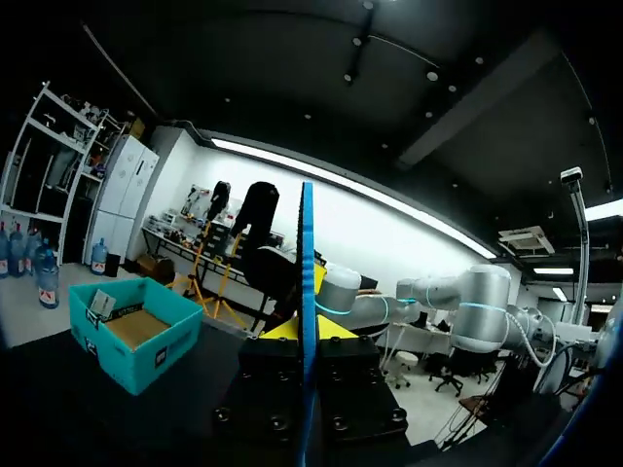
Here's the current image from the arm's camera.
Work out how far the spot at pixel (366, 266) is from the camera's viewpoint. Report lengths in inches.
127.4 in.
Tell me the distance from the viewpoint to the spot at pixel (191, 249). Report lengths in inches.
102.1 in.
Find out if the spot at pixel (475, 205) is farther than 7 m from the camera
No.
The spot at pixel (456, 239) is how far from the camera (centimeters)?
339.3 cm.
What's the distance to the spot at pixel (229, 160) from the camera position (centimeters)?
331.8 cm.
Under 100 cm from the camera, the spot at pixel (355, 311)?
Yes.
